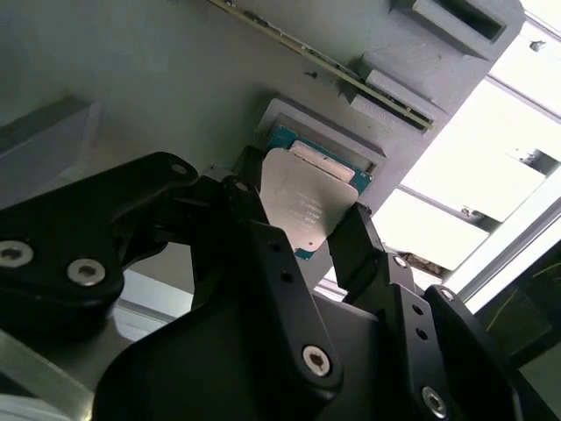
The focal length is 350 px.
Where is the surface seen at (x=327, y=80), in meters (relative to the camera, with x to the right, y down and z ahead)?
(0.021, -0.054, 0.148)

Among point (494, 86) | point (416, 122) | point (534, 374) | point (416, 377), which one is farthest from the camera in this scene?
point (534, 374)

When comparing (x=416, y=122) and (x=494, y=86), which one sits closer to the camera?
(x=416, y=122)

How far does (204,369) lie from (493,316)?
1599mm

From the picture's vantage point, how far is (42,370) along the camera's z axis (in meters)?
0.054

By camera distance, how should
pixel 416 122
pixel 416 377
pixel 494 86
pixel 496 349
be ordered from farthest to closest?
pixel 494 86, pixel 416 122, pixel 496 349, pixel 416 377

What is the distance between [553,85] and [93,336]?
0.196 meters

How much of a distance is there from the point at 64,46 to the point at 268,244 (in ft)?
0.425

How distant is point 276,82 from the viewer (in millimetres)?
149

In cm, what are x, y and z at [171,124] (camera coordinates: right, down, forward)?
(-5.0, -3.9, 16.0)

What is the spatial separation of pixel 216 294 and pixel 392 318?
46 millimetres

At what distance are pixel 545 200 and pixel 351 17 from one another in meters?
0.140

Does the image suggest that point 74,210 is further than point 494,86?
No

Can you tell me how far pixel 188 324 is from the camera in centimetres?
6.8

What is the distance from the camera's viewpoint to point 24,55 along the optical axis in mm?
147

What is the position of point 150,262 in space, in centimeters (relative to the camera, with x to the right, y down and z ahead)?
(-7.6, 3.2, 20.4)

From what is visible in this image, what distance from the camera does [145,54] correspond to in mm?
145

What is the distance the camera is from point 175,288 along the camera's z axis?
216 millimetres

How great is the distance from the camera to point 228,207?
10.0 cm

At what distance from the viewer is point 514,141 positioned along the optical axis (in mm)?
167

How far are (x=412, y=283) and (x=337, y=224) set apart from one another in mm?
48

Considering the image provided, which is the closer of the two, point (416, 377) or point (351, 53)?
point (416, 377)

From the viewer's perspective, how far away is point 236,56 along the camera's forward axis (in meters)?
0.144
